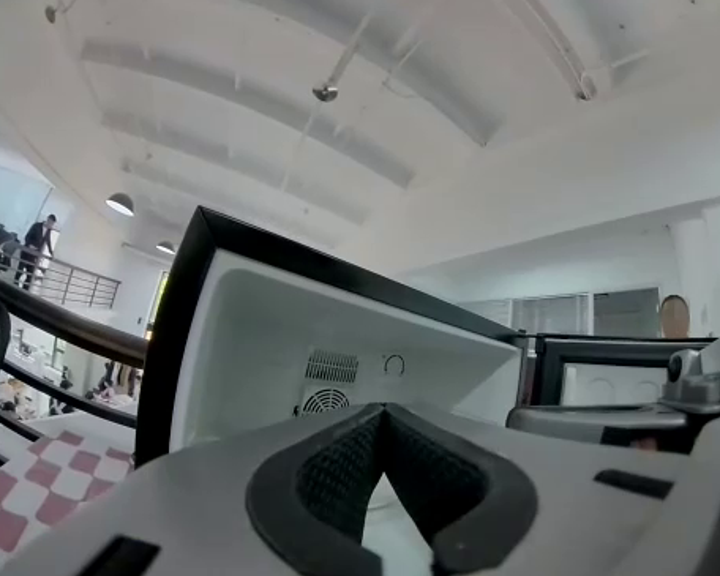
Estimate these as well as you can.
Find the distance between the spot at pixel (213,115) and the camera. Approximately 249.0 centimeters.
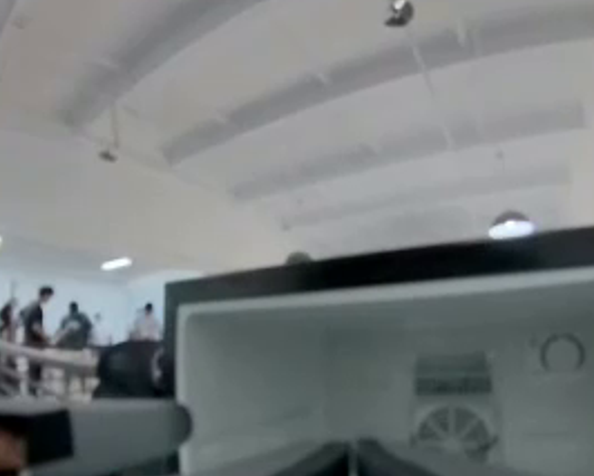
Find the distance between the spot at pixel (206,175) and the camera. Approximately 464.0 centimeters.
